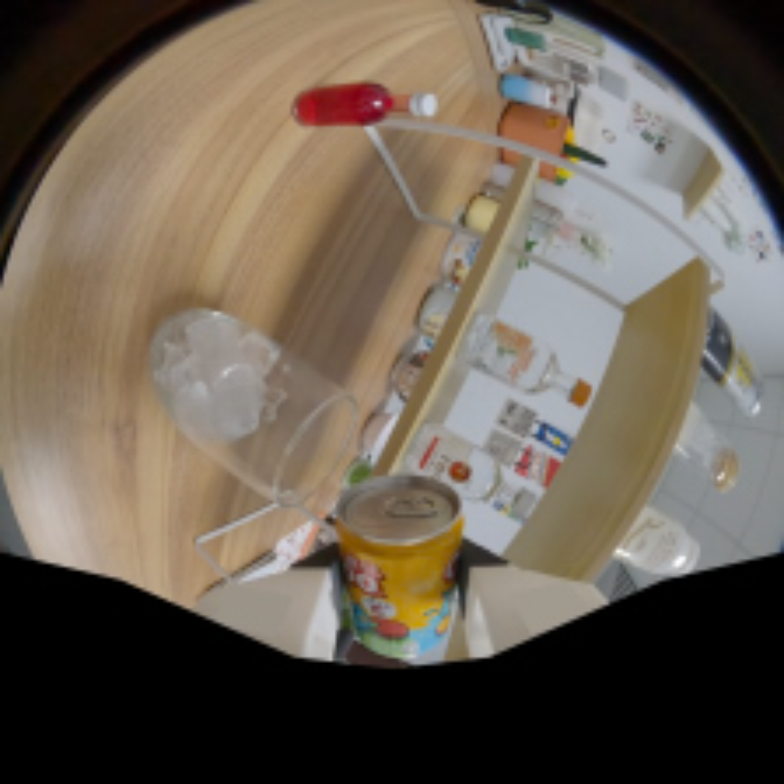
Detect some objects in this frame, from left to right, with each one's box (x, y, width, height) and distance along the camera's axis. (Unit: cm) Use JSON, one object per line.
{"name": "clear glass cup", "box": [150, 308, 207, 200], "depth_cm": 11.4}
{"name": "ice cube", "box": [154, 343, 32, 49], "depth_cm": 12.6}
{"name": "ice cube", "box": [172, 382, 48, 56], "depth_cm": 12.2}
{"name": "ice cube", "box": [186, 315, 56, 70], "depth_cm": 13.0}
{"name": "ice cube", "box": [214, 364, 45, 77], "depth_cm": 11.9}
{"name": "ice cube", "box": [238, 329, 42, 49], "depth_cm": 13.3}
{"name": "wooden shelf", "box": [374, 158, 336, 423], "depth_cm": 19.2}
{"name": "clear glass bottle", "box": [402, 424, 98, 76], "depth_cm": 19.9}
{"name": "clear glass bottle", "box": [458, 312, 134, 94], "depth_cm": 18.5}

